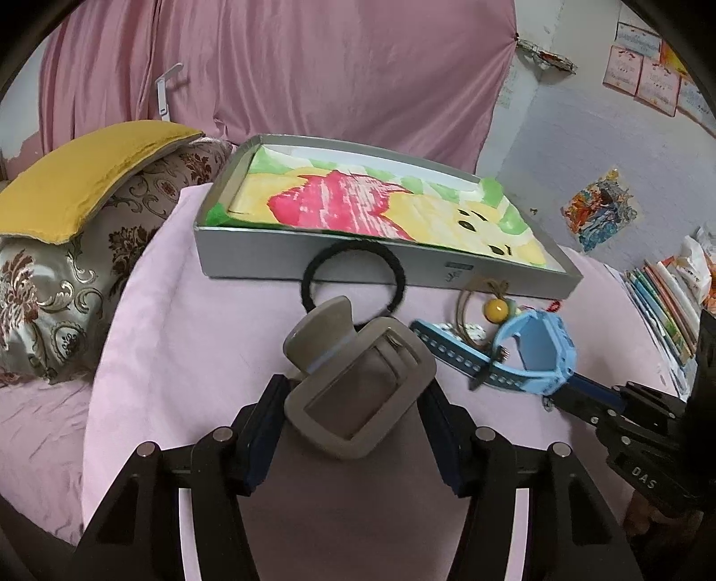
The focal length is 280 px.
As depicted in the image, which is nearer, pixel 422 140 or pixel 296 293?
pixel 296 293

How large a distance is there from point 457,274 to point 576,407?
129 mm

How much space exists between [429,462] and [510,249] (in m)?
0.262

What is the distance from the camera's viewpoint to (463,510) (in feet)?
0.323

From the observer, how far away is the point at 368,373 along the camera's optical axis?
4.26 inches

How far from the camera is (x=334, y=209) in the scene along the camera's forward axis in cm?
23.5

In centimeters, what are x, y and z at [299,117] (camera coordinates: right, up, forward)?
(-23.9, 85.2, 97.1)

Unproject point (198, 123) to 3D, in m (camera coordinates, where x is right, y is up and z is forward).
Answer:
(-0.700, 0.846, 0.874)

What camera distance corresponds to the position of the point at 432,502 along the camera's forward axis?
100mm

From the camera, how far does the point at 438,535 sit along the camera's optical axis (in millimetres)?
89

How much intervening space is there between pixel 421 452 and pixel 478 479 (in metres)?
0.059

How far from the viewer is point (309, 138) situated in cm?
30.5

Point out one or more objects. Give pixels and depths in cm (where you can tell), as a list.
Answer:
- yellow bead (496, 308): 18.0 cm
- black hair tie (353, 281)
- yellow pillow (89, 178)
- grey box (250, 263): 14.9 cm

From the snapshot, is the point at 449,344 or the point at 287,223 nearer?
the point at 449,344

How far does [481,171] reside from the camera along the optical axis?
1.272 metres

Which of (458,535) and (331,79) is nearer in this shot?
(458,535)

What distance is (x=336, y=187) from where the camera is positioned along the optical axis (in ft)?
0.882

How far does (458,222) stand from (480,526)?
0.957 ft
